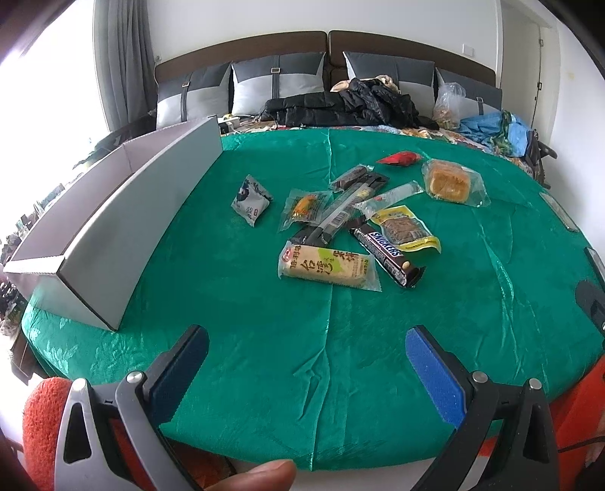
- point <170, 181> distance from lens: 11.4in
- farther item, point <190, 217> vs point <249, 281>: Point <190, 217>
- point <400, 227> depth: 10.4in
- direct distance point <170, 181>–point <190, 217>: 2.6in
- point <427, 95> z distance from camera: 37.8in
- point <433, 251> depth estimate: 9.7in
